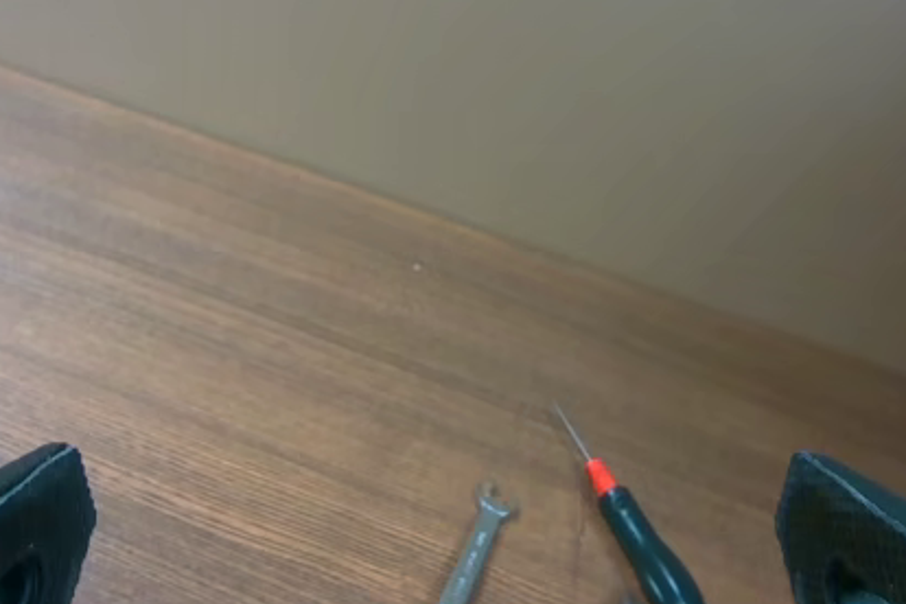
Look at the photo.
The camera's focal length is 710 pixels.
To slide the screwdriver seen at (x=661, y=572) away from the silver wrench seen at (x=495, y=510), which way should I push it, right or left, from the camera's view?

Right.

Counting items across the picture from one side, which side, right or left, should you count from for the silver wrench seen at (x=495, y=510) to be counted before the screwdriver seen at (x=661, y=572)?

Left.

